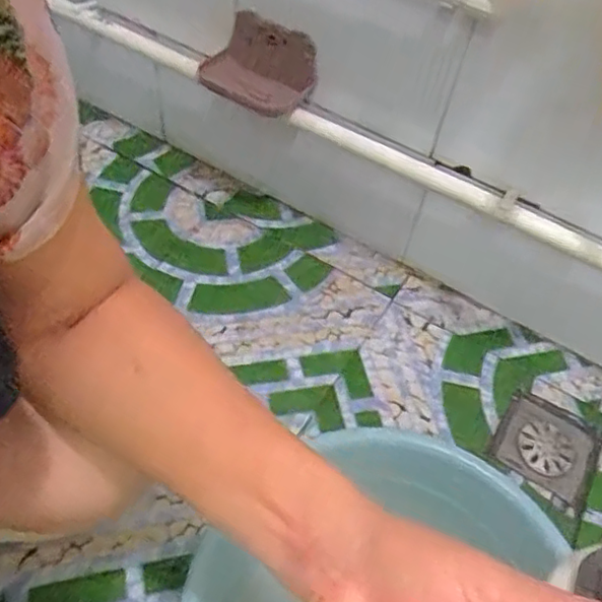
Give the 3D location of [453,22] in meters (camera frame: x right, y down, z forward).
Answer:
(0.150, -0.274, 0.614)

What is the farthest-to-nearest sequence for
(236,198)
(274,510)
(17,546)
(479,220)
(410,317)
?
(236,198) > (410,317) > (479,220) > (17,546) > (274,510)

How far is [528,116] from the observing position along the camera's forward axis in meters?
0.674

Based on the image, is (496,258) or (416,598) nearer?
(416,598)

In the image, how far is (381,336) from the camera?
84.6cm

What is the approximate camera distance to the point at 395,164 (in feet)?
2.458

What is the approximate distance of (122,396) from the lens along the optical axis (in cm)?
31.6

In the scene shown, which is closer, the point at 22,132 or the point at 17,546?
the point at 22,132

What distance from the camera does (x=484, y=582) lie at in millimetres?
239

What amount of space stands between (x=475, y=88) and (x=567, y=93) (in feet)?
0.312

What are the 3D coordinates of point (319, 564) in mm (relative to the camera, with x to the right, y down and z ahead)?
(8, 112, 276)

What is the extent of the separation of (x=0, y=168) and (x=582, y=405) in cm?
76.1

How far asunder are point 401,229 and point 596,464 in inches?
14.84

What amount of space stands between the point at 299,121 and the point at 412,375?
348 mm

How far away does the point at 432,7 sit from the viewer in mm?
608

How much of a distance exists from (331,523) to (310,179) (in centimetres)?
69.1

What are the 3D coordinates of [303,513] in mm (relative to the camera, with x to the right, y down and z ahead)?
(1, 93, 285)

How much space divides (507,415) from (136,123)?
71.9 centimetres

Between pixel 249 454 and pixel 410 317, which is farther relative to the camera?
pixel 410 317

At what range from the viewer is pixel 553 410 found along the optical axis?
805 mm

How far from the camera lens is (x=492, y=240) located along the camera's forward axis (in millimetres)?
795

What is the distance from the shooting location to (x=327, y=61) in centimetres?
74.7

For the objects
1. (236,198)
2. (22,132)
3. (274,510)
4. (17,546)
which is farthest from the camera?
(236,198)
